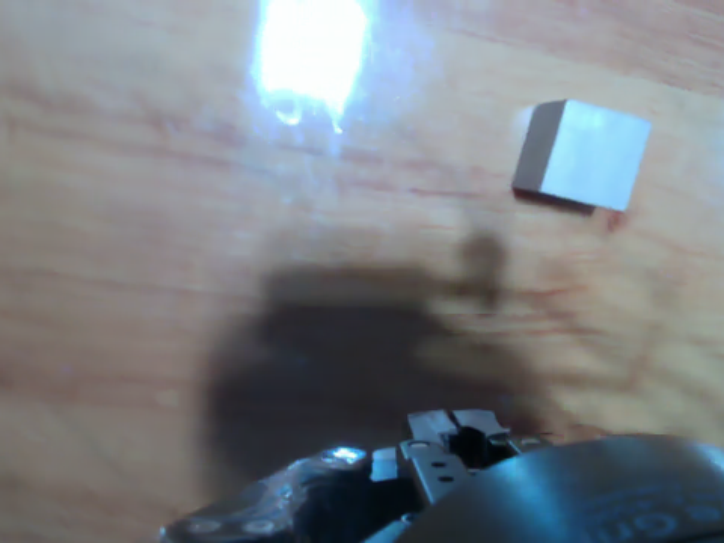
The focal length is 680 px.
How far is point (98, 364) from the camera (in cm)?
42.8
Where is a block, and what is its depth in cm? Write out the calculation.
Location: (585, 142)
Endpoints: (526, 139), (639, 168)
Apparent size = sqrt((639 - 526)**2 + (168 - 139)**2) = 117 px
Real size ~ 6.3 cm
Depth = focal length * real size / apparent size = 680 * 6.3 / 117 = 36.6 cm
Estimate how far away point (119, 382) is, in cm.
43.0
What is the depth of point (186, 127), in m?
0.40
